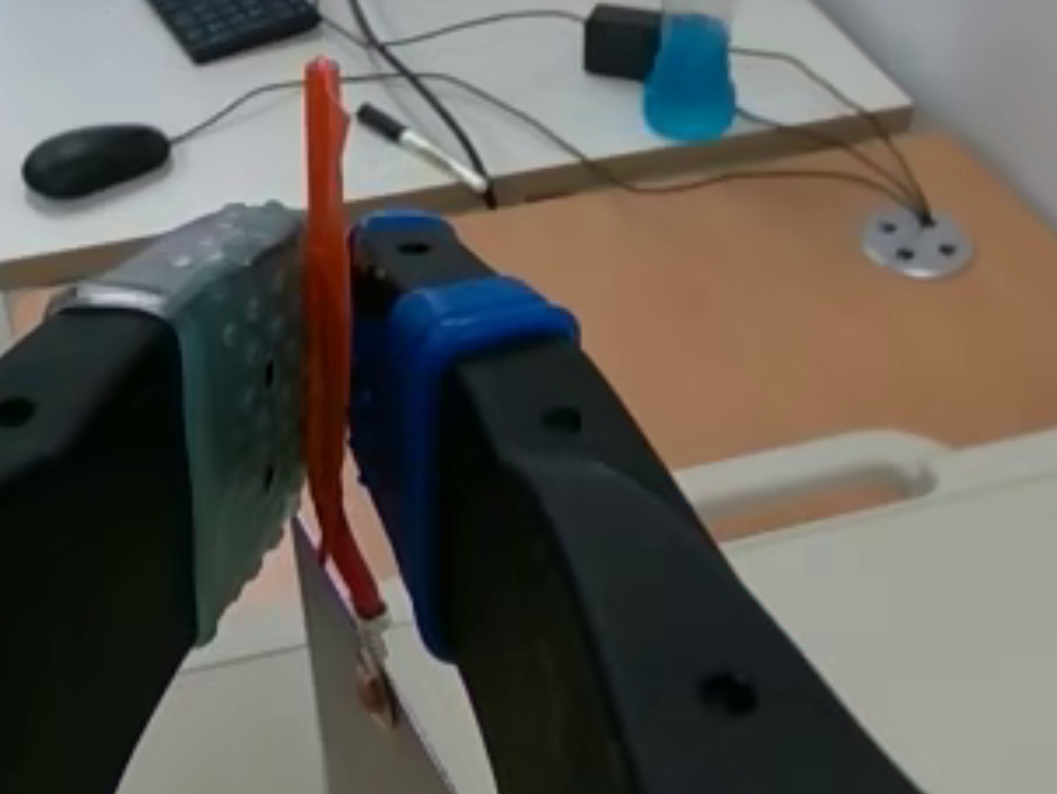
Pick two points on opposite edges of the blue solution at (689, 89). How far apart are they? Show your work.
Real size ≈ 9.4 cm
Opposite edges: (689, 15), (689, 141)
Size in pixels = 141 - 15 = 126 px
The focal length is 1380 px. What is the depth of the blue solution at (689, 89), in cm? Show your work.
Distance from the camera = focal length * real size / size in pixels = 1380 * 9.4 / 126 = 103.0 cm
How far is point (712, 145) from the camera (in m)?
1.01
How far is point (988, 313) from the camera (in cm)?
87.4
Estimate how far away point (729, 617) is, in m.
0.07
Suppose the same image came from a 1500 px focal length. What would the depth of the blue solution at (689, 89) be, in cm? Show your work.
Distance from the camera = focal length * real size / size in pixels = 1500 * 9.4 / 126 = 111.9 cm
